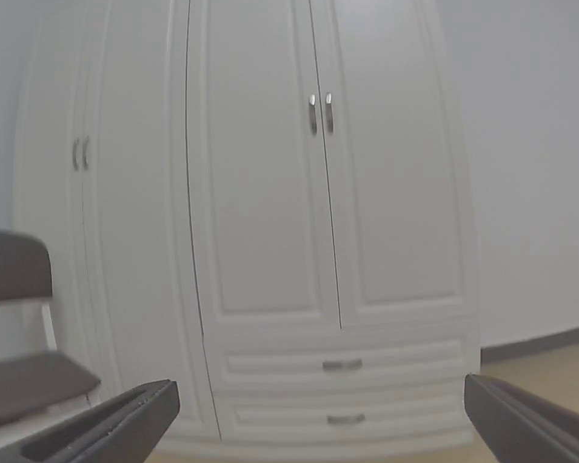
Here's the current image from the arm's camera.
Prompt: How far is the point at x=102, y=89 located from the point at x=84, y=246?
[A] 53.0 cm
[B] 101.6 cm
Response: [A] 53.0 cm

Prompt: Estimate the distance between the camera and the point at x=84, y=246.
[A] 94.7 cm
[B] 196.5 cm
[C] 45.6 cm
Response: [A] 94.7 cm

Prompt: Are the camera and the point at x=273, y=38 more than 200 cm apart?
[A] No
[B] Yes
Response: [A] No

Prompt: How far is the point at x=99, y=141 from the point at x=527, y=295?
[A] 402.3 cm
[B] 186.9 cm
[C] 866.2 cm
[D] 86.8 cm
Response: [B] 186.9 cm

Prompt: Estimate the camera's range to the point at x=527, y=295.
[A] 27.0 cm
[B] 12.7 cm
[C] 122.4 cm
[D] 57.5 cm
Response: [C] 122.4 cm

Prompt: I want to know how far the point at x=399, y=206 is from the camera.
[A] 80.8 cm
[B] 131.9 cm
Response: [A] 80.8 cm

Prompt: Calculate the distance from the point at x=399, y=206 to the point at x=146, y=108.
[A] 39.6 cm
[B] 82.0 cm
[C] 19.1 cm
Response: [B] 82.0 cm

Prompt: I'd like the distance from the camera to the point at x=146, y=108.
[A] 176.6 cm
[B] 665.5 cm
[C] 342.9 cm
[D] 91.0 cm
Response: [D] 91.0 cm

